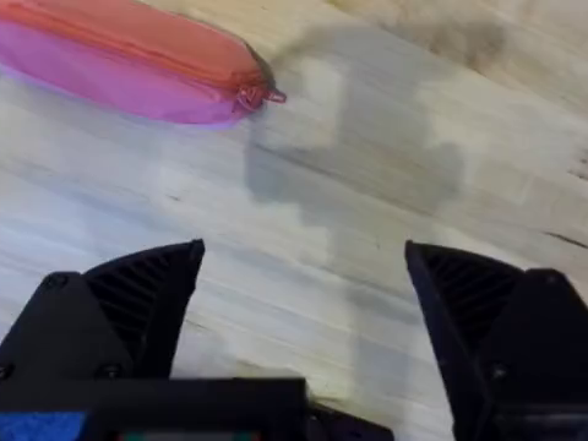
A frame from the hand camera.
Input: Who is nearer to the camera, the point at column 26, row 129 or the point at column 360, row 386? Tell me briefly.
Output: The point at column 26, row 129, I think.
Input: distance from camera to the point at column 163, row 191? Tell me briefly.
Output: About 0.428 m from the camera.
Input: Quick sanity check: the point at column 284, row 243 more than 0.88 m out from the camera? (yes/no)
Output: no
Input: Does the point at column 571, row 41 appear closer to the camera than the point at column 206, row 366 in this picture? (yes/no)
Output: yes
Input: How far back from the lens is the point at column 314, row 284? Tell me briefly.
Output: Estimated at 0.459 m.
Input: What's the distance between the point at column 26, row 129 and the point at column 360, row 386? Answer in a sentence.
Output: It's about 0.426 m.
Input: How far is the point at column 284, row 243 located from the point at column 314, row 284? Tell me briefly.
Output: Just about 0.055 m.
